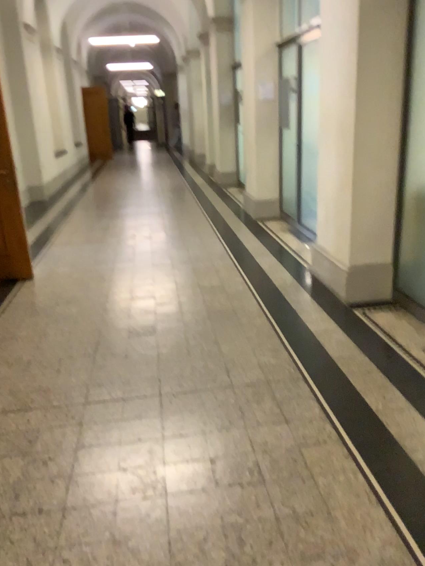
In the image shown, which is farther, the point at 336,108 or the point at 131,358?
the point at 336,108

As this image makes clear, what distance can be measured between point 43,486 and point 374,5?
3.43 meters

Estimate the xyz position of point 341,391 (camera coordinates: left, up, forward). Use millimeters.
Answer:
(-690, -580, 2817)

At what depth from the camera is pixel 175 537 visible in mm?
1910

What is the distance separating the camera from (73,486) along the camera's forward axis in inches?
86.4

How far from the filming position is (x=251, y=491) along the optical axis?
6.93 ft

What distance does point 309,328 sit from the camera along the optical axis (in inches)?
144

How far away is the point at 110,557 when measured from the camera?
184 cm

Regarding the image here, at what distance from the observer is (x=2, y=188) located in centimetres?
477

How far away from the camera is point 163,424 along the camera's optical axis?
8.57 feet

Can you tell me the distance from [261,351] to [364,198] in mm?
1401

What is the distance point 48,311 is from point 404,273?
2.79 metres

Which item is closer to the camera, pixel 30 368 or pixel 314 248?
pixel 30 368

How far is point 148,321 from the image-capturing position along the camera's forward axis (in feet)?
12.8

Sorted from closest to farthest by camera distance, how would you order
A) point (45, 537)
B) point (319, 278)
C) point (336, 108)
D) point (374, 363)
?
point (45, 537) → point (374, 363) → point (336, 108) → point (319, 278)

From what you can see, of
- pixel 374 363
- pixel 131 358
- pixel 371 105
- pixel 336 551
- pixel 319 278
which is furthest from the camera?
pixel 319 278

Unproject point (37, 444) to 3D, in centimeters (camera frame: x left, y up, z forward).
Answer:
(82, -76, 250)

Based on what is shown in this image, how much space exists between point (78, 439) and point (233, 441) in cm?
74

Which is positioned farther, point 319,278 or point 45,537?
point 319,278

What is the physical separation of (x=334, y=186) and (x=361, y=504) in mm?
2672

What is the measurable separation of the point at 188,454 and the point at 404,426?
1019 mm

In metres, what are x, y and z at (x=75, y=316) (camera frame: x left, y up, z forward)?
(1.05, -0.26, 4.09)

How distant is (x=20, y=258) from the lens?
4955 millimetres
